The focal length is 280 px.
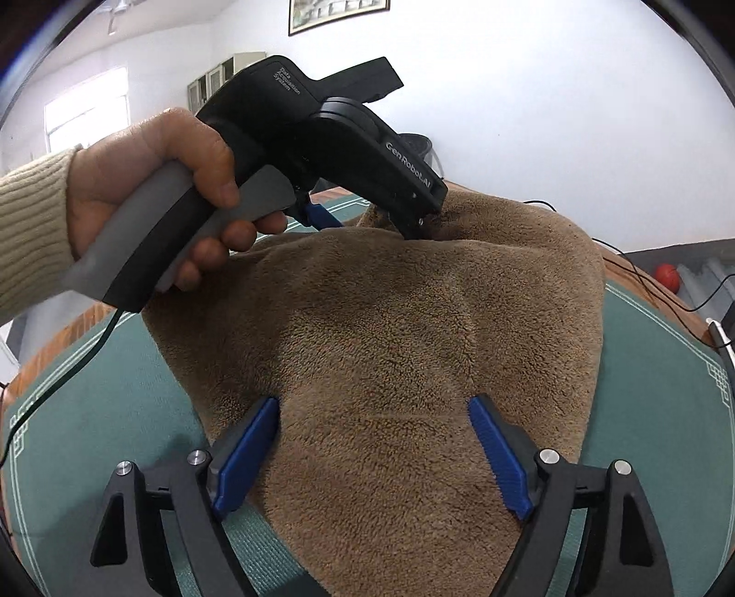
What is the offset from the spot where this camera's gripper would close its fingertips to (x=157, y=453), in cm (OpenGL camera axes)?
(-17.5, -7.2, -3.8)

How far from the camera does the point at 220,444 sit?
80mm

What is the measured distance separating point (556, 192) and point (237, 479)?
208.5cm

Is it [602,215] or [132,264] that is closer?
[132,264]

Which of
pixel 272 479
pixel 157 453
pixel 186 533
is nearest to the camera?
pixel 186 533

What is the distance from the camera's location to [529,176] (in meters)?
1.50

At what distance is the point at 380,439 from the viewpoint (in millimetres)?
100

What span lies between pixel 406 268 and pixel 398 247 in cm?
1.5

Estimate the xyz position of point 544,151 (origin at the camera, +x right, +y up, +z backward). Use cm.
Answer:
(112.1, 109.4, -132.9)

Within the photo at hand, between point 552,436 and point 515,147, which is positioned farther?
point 515,147

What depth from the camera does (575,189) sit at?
1342 millimetres

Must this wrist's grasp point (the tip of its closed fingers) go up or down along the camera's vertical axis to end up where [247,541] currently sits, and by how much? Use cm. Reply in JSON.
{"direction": "down", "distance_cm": 10.2}

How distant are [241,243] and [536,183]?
2.01 metres

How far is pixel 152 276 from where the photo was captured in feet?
0.34

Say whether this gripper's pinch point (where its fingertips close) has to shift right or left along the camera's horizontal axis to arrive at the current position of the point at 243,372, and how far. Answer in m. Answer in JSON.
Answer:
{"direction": "left", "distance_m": 0.060}

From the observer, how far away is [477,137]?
1550mm

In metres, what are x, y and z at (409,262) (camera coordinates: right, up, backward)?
(0.020, 0.030, -0.142)

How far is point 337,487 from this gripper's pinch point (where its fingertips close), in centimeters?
4.7

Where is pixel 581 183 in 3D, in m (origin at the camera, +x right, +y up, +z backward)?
(1.363, 0.893, -1.290)

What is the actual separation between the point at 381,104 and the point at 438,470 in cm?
243.3

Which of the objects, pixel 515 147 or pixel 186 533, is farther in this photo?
pixel 515 147

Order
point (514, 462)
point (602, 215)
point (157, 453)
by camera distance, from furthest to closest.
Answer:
point (602, 215)
point (157, 453)
point (514, 462)

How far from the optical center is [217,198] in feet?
0.35

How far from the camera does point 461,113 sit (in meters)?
1.49

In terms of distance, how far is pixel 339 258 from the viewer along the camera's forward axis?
0.471ft

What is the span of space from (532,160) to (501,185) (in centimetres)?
31.1

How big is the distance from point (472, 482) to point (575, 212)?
81.03 inches
